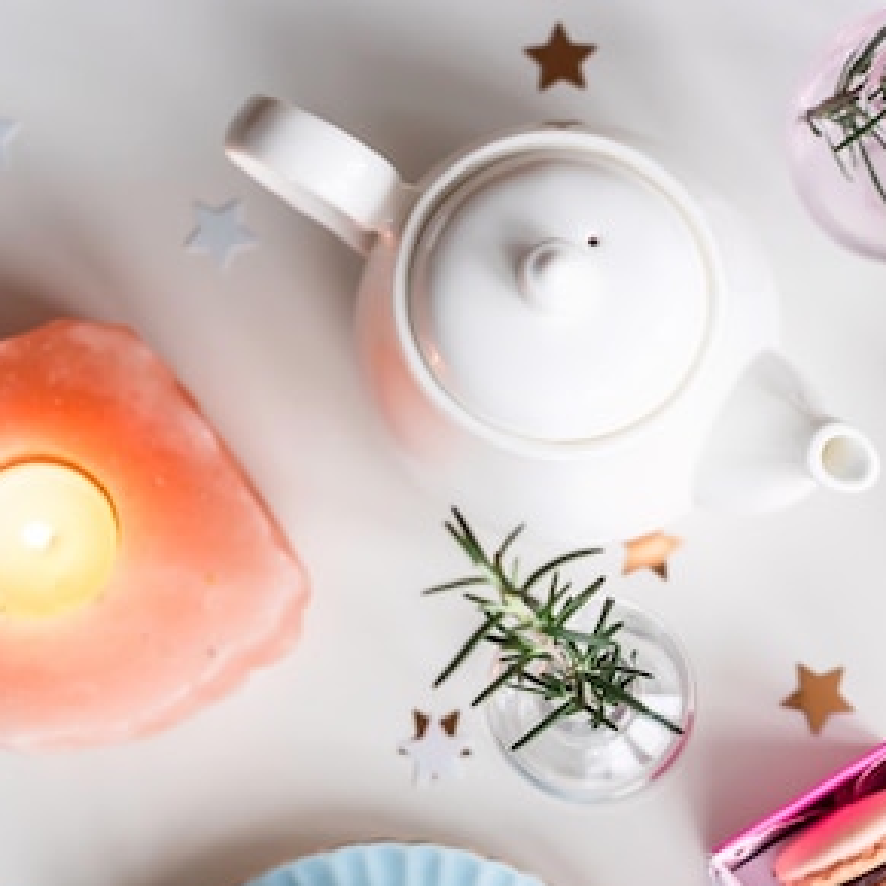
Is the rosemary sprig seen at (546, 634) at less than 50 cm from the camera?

No

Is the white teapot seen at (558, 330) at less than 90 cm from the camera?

Yes

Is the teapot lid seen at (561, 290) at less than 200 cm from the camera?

Yes

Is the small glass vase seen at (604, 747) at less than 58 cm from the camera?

No

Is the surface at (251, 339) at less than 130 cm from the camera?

Yes

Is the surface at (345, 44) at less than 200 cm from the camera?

Yes

